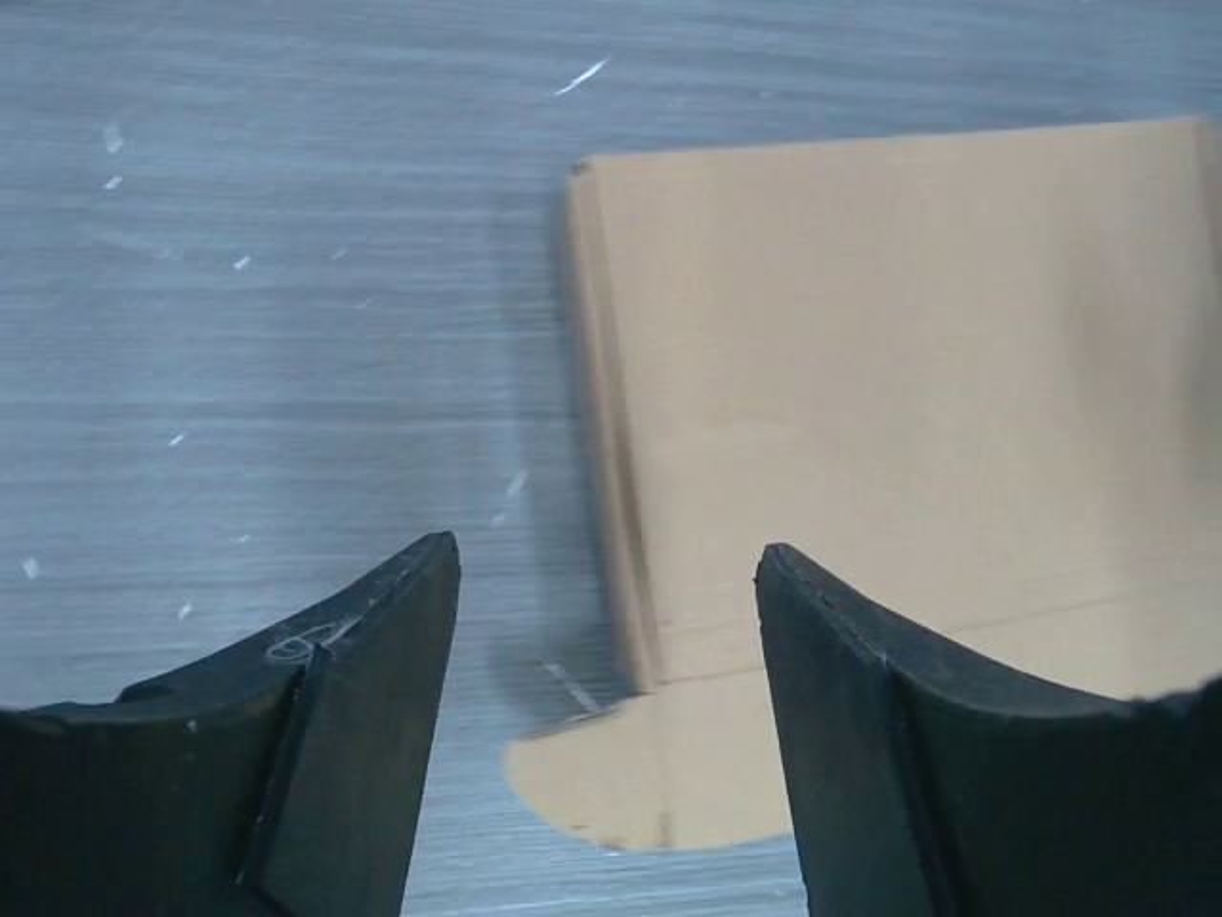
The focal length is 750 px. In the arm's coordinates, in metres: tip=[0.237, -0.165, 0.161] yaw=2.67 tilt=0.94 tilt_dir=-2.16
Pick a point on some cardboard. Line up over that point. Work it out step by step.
Cardboard: at (923, 362)
Where the gripper would land: (539, 520)
Error right in the image ≈ 0.131 m
Error up in the image ≈ 0.059 m
Image right, in the arm's axes = (cos(yaw), sin(yaw)) = (cos(2.67), sin(2.67)) = (-0.891, 0.454)
Image up, in the arm's axes = (-sin(yaw), cos(yaw)) = (-0.454, -0.891)
Move = error right × image right + error up × image up = 0.131 × (-0.891, 0.454) + 0.059 × (-0.454, -0.891) = (-0.144, 0.007) m
New position = tip + move = (0.237, -0.165) + (-0.144, 0.007) = (0.093, -0.158) m
Distance to move = √((-0.144)² + 0.007²) = 0.144 m
Lined up before moving (within 0.02 m)? 0.144 ≥ 0.02, so no
